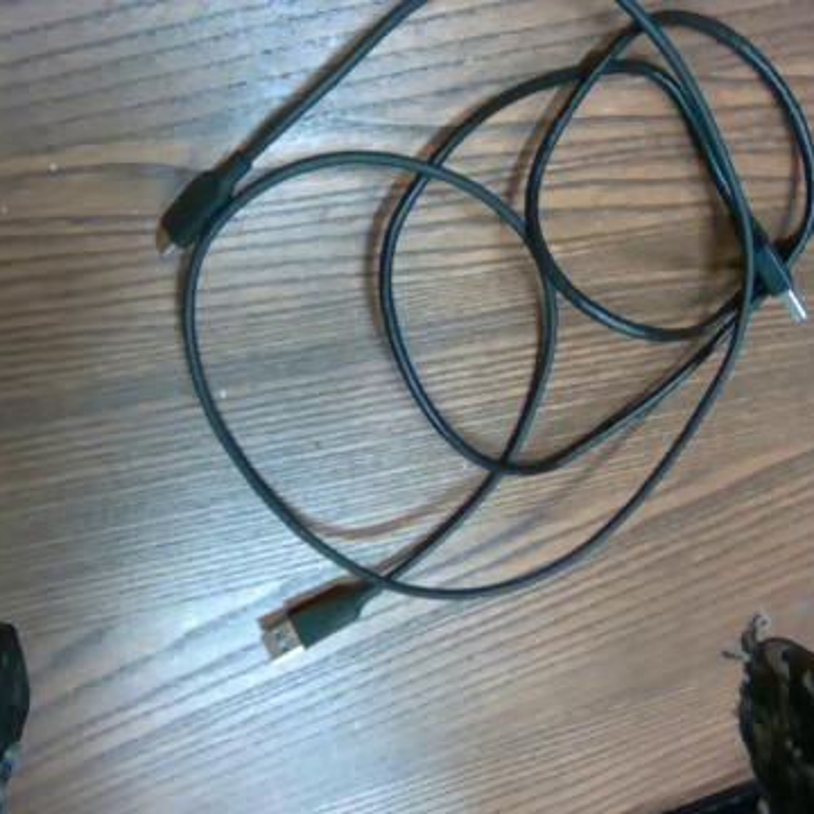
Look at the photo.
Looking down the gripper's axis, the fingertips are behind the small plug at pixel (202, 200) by 164mm.
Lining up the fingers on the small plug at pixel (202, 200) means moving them 59mm left and 30mm up.
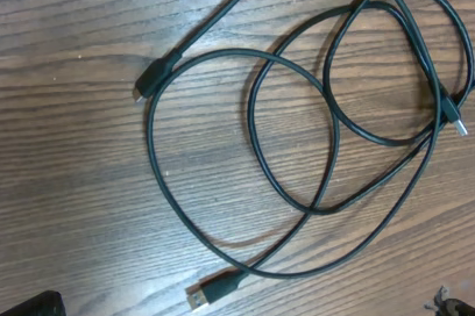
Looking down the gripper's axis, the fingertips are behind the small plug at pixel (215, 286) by 152mm.
